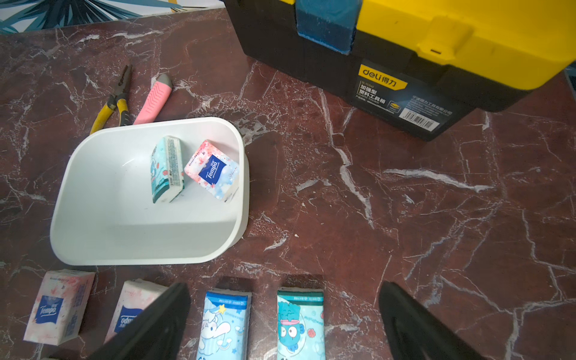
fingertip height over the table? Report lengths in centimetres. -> The tips are 17.7cm up.
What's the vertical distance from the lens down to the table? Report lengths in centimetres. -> It's 28.2cm up.
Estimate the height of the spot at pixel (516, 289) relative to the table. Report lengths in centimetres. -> Its height is 0.0cm.
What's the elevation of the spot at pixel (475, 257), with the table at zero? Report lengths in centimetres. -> It's 0.0cm up.
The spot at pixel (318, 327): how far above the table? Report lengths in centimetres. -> It's 2.7cm up.
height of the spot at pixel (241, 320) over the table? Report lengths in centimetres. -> Its height is 2.6cm.
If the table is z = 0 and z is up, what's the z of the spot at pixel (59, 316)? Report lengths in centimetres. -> Its height is 2.9cm.
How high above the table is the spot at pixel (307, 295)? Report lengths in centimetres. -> Its height is 2.6cm.
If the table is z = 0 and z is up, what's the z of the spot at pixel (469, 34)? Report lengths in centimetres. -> It's 15.2cm up.
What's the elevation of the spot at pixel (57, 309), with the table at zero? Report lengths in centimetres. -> It's 3.0cm up.
